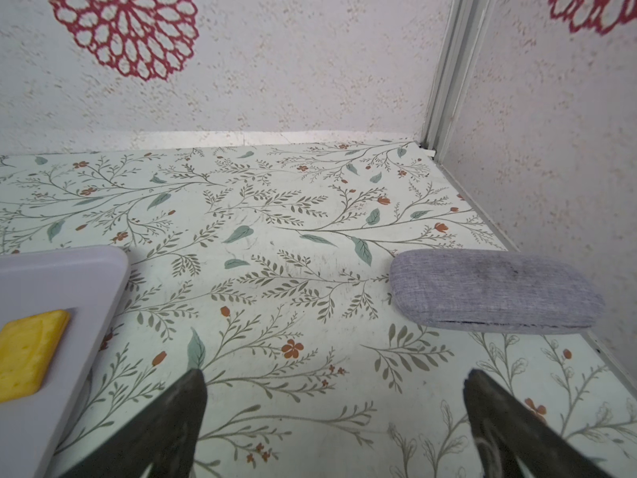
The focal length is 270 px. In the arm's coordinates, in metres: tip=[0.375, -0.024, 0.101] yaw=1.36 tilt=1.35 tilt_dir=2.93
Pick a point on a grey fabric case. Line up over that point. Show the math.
Grey fabric case: pixel (495, 290)
Where the gripper would land: (334, 461)
Error right in the picture ~ 0.116 m
Error up in the picture ~ 0.087 m
Picture right, in the arm's axes = (cos(yaw), sin(yaw)) = (cos(1.36), sin(1.36)) = (0.209, 0.978)
Picture up, in the arm's axes = (-sin(yaw), cos(yaw)) = (-0.978, 0.209)
Move = error right * picture right + error up * picture up = 0.116 * (0.209, 0.978) + 0.087 * (-0.978, 0.209) = (-0.061, 0.132) m
New position = tip + move = (0.375, -0.024) + (-0.061, 0.132) = (0.314, 0.108) m
Distance to move = sqrt((-0.061)**2 + 0.132**2) = 0.145 m
Already lined up (within 0.02 m)? 0.145 >= 0.02, so no
